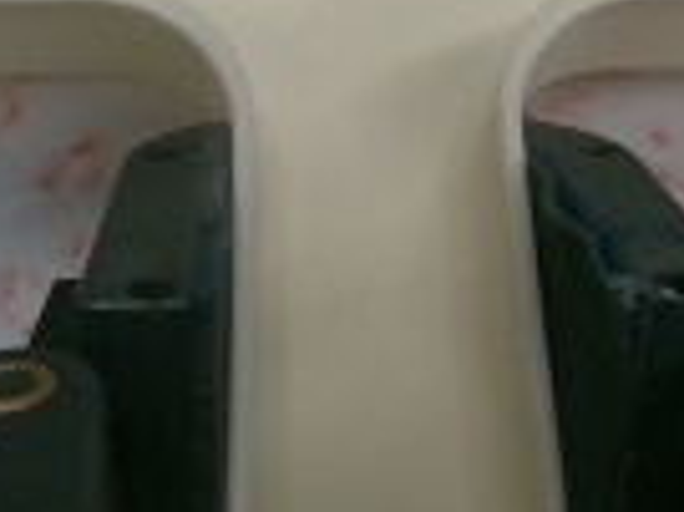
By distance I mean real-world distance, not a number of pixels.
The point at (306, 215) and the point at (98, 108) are 1.3 inches apart.
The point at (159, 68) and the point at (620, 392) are 2.3 inches apart.
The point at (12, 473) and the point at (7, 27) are 2.1 inches apart.
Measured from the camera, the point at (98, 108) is 5.0 inches away.
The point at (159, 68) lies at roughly 4.3 inches from the camera.
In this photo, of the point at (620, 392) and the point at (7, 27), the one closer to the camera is the point at (620, 392).
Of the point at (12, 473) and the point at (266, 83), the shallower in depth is the point at (12, 473).
